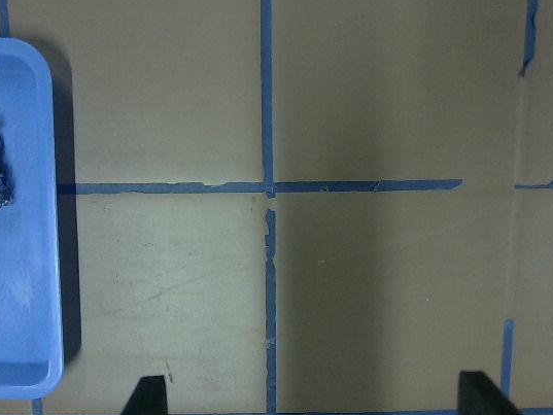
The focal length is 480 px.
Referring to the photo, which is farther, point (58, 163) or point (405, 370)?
point (405, 370)

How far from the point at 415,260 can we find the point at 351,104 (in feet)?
0.539

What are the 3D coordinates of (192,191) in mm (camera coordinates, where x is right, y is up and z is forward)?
(-81, 16, 458)

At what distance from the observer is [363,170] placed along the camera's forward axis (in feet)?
1.505

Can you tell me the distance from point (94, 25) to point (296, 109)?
20.0 centimetres

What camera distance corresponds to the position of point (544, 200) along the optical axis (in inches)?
18.40

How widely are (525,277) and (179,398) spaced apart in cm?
37.0

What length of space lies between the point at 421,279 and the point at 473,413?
0.352m

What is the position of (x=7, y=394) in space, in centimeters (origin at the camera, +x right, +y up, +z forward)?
(-25.8, -18.0, 45.2)

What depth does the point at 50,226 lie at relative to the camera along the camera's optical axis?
43.0cm

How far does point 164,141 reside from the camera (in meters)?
0.451

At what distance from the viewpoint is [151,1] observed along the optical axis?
434 millimetres

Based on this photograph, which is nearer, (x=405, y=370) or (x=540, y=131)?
(x=540, y=131)

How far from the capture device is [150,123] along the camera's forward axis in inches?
17.66

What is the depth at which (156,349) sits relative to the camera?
47.9 centimetres

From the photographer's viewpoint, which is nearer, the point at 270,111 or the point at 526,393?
the point at 270,111

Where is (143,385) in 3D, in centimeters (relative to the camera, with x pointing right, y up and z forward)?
(-3.9, -5.2, 13.8)

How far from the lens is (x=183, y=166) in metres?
0.455

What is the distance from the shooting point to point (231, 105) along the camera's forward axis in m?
0.448

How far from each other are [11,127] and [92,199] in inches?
3.88

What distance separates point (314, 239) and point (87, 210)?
8.73 inches
